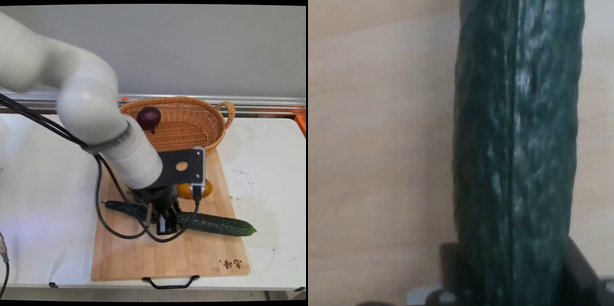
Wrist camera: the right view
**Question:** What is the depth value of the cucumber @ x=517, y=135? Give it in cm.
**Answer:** About 15 centimetres.

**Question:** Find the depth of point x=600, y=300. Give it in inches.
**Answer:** About 5 inches.

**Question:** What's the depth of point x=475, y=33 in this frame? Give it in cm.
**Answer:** About 16 centimetres.

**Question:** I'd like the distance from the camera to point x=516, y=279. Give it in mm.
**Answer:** About 152 millimetres.

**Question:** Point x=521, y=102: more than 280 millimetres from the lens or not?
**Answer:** No.

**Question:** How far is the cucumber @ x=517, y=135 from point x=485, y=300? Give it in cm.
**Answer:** About 4 centimetres.

